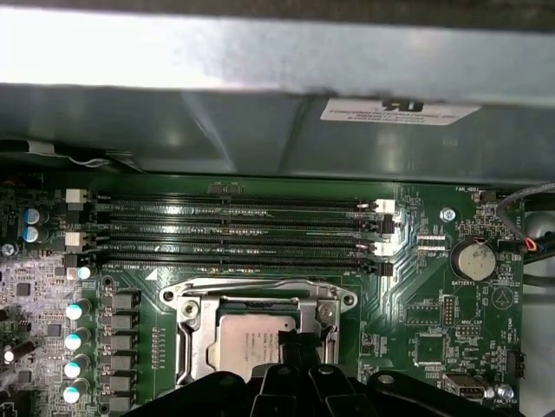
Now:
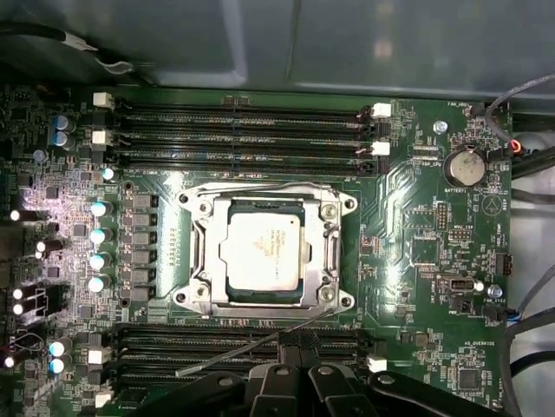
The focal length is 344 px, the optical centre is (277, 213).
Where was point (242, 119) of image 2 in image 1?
[231, 209]
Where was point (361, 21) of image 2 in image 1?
[364, 148]
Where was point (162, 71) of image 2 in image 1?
[143, 158]
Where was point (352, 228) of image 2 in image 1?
[351, 327]
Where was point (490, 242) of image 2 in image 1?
[500, 338]
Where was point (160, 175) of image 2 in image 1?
[143, 269]
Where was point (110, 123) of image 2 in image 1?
[85, 220]
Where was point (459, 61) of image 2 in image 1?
[471, 166]
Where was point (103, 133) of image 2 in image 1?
[77, 234]
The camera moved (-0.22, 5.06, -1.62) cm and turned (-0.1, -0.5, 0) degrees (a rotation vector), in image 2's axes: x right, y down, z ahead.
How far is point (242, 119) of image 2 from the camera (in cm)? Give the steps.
Match in image 1: (231, 209)
Lens distortion: small
With the camera's turn undone = (231, 209) rotated by (0.1, 0.5, 0) degrees = (234, 208)
Disparity in y = 208 - 119 = 89 px
Pixels from centre = 208 - 213 = -5 px
Depth = (focal length * move down - pixels from centre * move ahead) / disparity = (344 * 5.06 - (-5) * (-1.62)) / 89 = (1740.64 - 8.1) / 89 = 1732.54 / 89 = 19.5 cm
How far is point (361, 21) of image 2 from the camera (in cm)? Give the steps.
Match in image 1: (364, 148)
Lens distortion: small
With the camera's turn undone = (364, 148) rotated by (0.1, 0.5, 0) degrees = (367, 147)
Disparity in y = 147 - 21 = 126 px
Pixels from centre = 147 - 213 = -66 px
Depth = (focal length * move down - pixels from centre * move ahead) / disparity = (344 * 5.06 - (-66) * (-1.62)) / 126 = (1740.64 - 106.92) / 126 = 1633.72 / 126 = 13.0 cm
